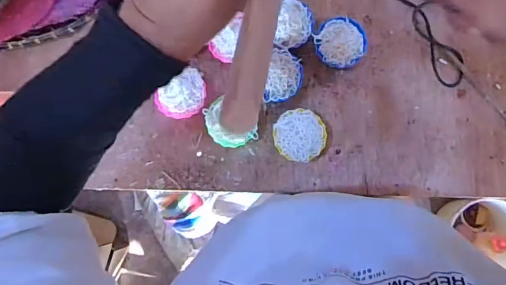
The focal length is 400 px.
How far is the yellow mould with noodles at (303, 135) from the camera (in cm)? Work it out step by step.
Edges: (272, 134), (327, 134)
Physical size ≈ 6.8 cm
Size in the image = 327 − 272 = 55 px
Depth = focal length × physical size ÷ size in the image = 400 × 6.8 ÷ 55 = 49.5 cm
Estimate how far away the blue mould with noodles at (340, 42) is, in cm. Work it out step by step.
Edges: (313, 42), (367, 42)
Physical size ≈ 6.6 cm
Size in the image = 367 − 313 = 54 px
Depth = focal length × physical size ÷ size in the image = 400 × 6.6 ÷ 54 = 48.9 cm
